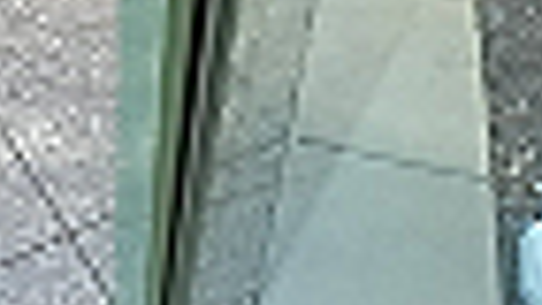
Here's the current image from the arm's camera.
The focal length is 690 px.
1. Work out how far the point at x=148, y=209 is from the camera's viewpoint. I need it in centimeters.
Approx. 81.5 centimeters
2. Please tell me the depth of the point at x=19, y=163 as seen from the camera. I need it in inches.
Approx. 60.0 inches
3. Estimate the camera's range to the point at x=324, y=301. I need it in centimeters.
Approx. 129.0 centimeters
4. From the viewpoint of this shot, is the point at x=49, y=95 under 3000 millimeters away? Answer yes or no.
Yes
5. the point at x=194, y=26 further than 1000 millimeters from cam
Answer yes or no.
No
